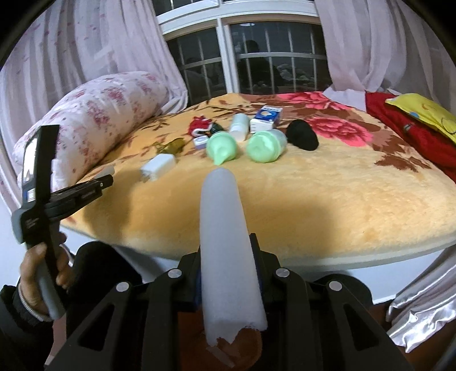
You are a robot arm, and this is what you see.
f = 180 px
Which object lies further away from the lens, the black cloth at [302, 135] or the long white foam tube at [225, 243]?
The black cloth

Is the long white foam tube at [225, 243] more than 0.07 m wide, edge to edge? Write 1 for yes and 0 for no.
0

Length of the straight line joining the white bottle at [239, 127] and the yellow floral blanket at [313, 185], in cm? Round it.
24 cm

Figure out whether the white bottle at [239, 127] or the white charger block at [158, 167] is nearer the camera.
The white charger block

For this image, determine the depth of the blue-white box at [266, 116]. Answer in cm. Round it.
38 cm

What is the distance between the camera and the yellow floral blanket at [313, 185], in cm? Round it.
18 cm

